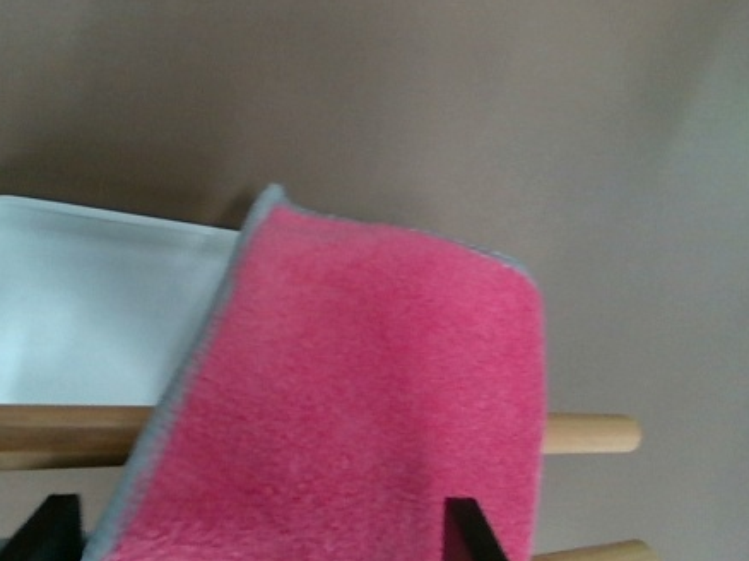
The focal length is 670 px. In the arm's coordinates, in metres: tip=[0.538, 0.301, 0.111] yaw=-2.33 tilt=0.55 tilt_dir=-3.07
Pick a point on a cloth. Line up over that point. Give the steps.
Cloth: at (336, 428)
Where the gripper would land: (264, 514)
Error right in the picture ≈ 0.023 m
Error up in the picture ≈ 0.015 m
Picture right, in the arm's axes = (cos(yaw), sin(yaw)) = (cos(-2.33), sin(-2.33)) = (-0.688, -0.725)
Picture up, in the arm's axes = (-sin(yaw), cos(yaw)) = (0.725, -0.688)
Move = error right · picture right + error up · picture up = 0.023 · (-0.688, -0.725) + 0.015 · (0.725, -0.688) = (-0.005, -0.027) m
Goal = tip + move = (0.538, 0.301) + (-0.005, -0.027) = (0.533, 0.274) m
Length of the move = √((-0.005)² + (-0.027)²) = 0.027 m
Lined up before moving (within 0.02 m)? 0.027 ≥ 0.02, so no
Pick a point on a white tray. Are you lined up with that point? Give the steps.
White tray: at (77, 308)
Where the gripper would land: (264, 514)
Error right in the picture ≈ -0.029 m
Error up in the picture ≈ 0.007 m
Picture right, in the arm's axes = (cos(yaw), sin(yaw)) = (cos(-2.33), sin(-2.33)) = (-0.688, -0.725)
Picture up, in the arm's axes = (-sin(yaw), cos(yaw)) = (0.725, -0.688)
Move = error right · picture right + error up · picture up = -0.029 · (-0.688, -0.725) + 0.007 · (0.725, -0.688) = (0.025, 0.016) m
Goal = tip + move = (0.538, 0.301) + (0.025, 0.016) = (0.563, 0.317) m
Length of the move = √(0.025² + 0.016²) = 0.030 m
Lined up (within 0.02 m)? 0.030 ≥ 0.02, so no
